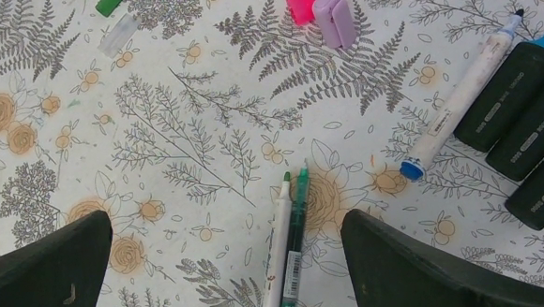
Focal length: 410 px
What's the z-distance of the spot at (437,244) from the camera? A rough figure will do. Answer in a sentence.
The depth is 27 cm.

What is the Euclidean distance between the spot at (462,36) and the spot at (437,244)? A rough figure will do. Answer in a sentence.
My estimate is 15 cm.

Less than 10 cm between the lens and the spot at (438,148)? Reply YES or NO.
NO

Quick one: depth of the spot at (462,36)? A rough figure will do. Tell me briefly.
Roughly 30 cm.

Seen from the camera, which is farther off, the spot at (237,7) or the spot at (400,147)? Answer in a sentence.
My answer is the spot at (237,7).

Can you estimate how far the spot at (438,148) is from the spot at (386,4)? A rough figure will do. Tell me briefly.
About 12 cm apart.

